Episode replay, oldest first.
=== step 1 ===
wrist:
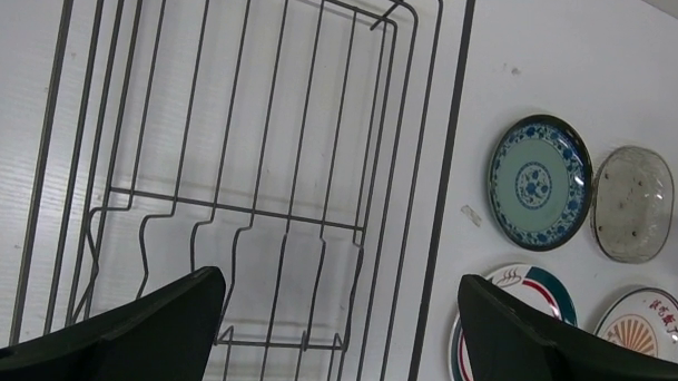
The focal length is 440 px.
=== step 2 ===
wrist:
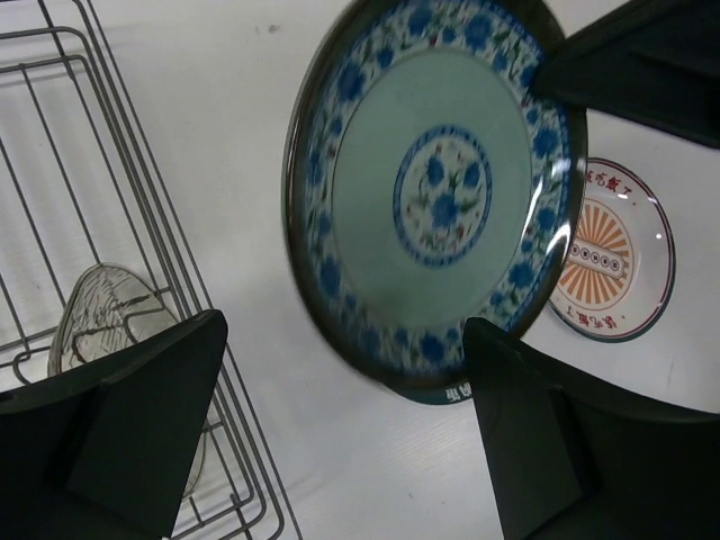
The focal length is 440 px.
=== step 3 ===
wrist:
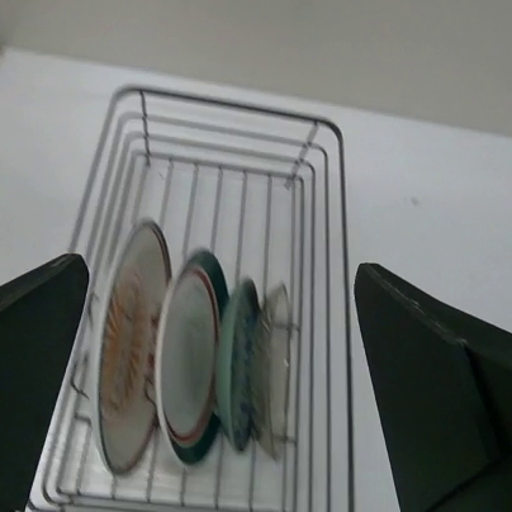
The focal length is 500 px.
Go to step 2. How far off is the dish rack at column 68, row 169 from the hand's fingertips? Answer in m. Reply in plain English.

Distance from the fingertips to the dish rack at column 68, row 169: 0.308 m.

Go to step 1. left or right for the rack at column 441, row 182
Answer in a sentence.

The rack at column 441, row 182 lies to the gripper's right.

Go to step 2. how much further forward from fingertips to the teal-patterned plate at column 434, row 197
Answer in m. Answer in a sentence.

The gripper's remaining advance to be level with the teal-patterned plate at column 434, row 197 is 0.042 m.

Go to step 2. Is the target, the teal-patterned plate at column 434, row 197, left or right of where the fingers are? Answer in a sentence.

Measured against the claw, the teal-patterned plate at column 434, row 197 lies right.

